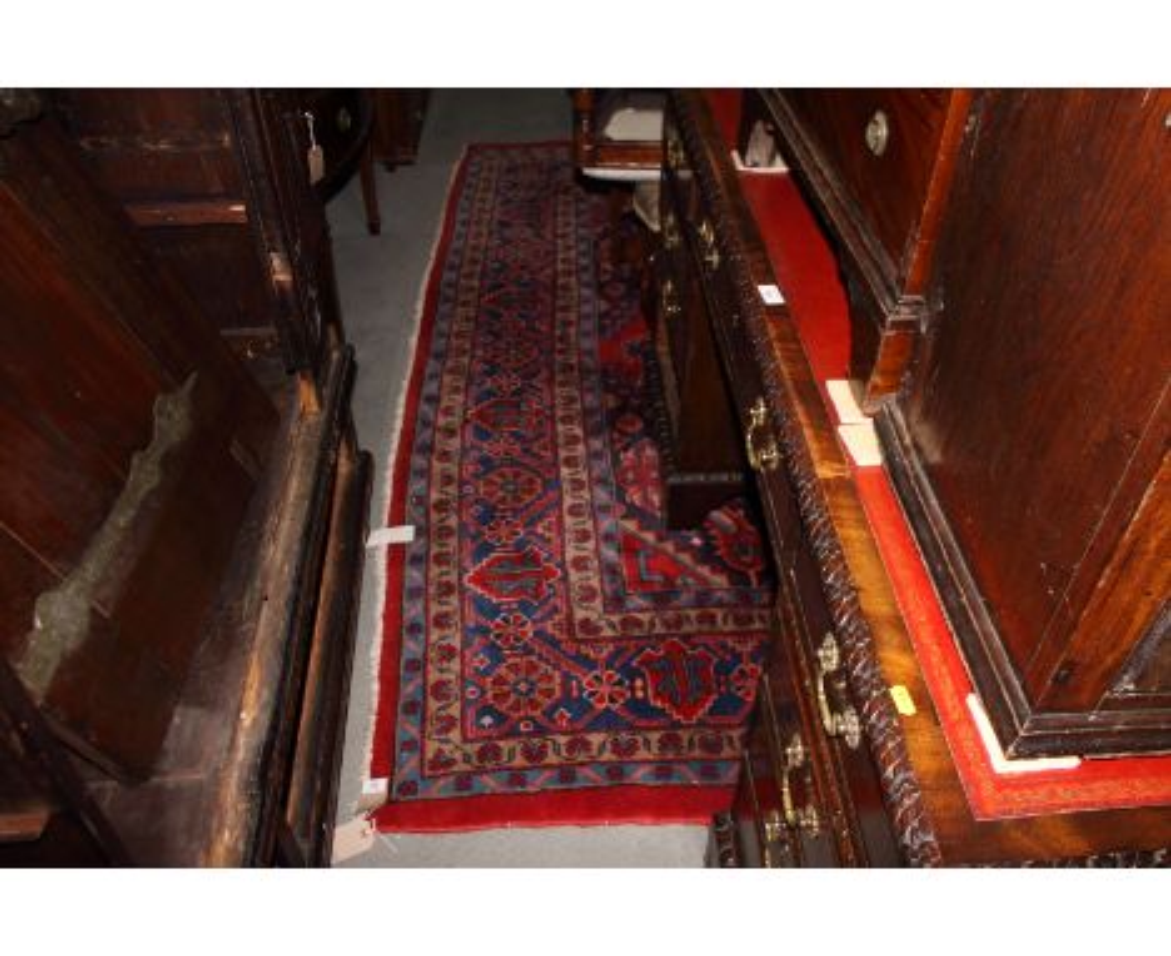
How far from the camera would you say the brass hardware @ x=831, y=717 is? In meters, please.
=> 1.010
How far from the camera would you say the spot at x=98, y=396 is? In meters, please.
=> 1.204
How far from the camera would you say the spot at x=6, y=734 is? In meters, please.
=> 0.956
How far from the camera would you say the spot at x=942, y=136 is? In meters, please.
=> 0.996
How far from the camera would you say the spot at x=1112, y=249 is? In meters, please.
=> 0.821
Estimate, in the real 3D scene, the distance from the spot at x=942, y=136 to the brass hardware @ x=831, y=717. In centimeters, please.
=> 51.6
